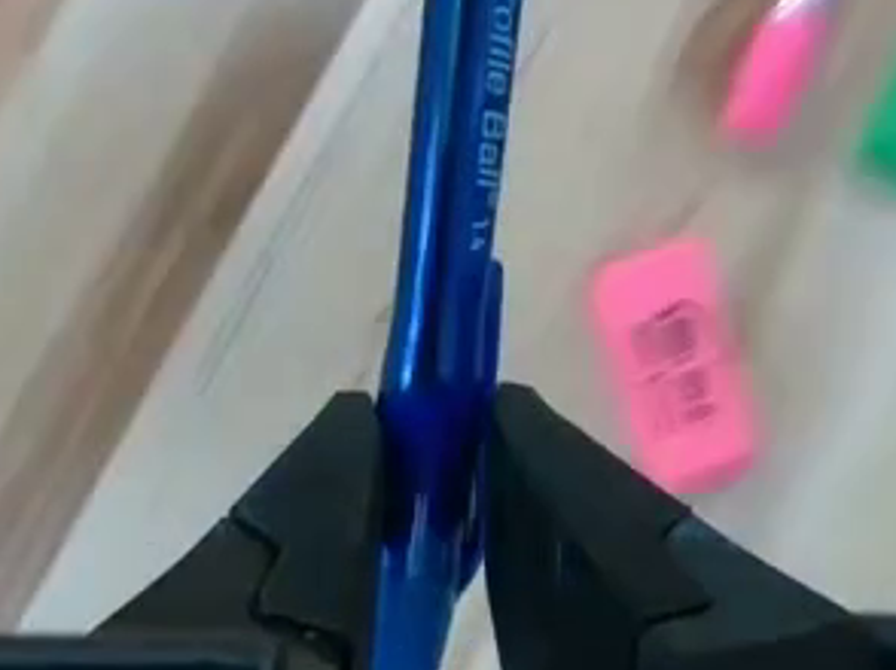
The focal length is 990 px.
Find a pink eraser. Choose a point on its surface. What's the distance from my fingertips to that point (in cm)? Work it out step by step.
Where the fingertips would meet: at (436, 444), depth ≈ 11.0 cm
Pink eraser: at (659, 293), depth ≈ 18.6 cm
Forward = object depth − fingertip depth = 18.6 − 11.0 = 7.6 cm
Right of the fingertips ≈ 4.9 cm
Down from the fingertips ≈ -1.5 cm
Total distance = √(forward² + right² + down²) = √(7.6² + 4.9² + (-1.5)²) = 9.2 cm
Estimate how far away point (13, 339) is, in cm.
16.5
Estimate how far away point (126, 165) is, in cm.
16.6
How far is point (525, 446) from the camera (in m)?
0.089
